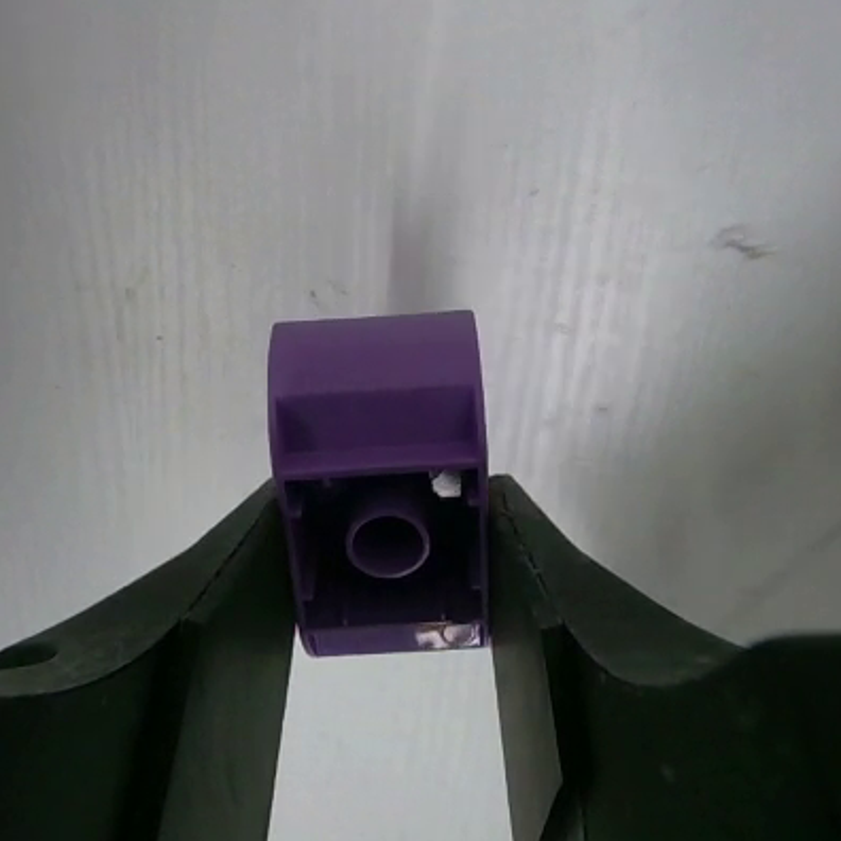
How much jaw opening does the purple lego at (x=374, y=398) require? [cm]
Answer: That'd be about 3.0 cm.
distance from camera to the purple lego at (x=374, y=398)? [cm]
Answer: Depth: 11.4 cm.
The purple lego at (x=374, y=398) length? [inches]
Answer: I'd say 2.0 in.
